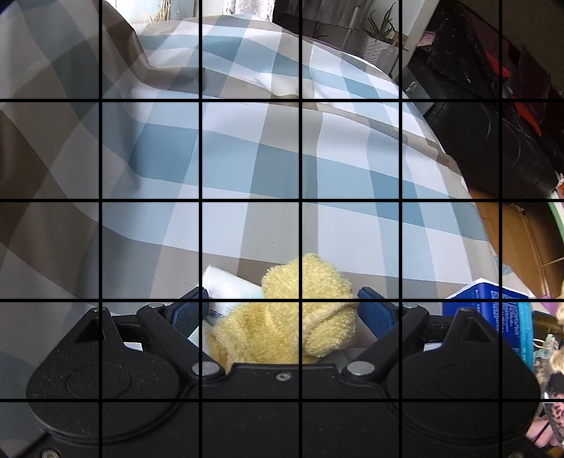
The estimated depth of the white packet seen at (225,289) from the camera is 15.7 centimeters.
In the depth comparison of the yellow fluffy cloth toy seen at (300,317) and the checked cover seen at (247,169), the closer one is the yellow fluffy cloth toy.
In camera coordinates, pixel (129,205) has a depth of 20.0 centimeters.
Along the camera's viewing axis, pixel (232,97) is 28.8 centimeters out.
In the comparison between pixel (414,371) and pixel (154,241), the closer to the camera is pixel (414,371).
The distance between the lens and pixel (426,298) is 21.7 centimeters.
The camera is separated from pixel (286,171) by 25.4 centimeters.
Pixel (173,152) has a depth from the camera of 23.3 centimeters.
